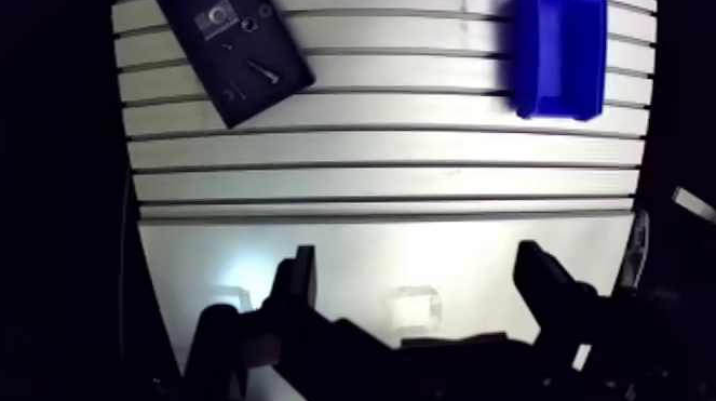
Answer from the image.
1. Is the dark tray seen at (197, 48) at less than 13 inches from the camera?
Nope
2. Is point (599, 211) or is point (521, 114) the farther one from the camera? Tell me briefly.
Point (599, 211) is further away.
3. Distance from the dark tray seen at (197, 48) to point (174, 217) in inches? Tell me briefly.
About 9.8 inches.
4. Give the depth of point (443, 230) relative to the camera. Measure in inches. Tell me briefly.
I'd estimate 22.8 inches.
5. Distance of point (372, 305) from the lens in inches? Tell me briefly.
About 24.6 inches from the camera.
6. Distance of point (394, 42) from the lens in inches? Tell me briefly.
Approximately 19.3 inches.
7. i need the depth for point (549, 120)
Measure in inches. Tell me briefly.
About 21.1 inches from the camera.
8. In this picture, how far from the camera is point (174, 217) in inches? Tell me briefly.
22.5 inches or so.
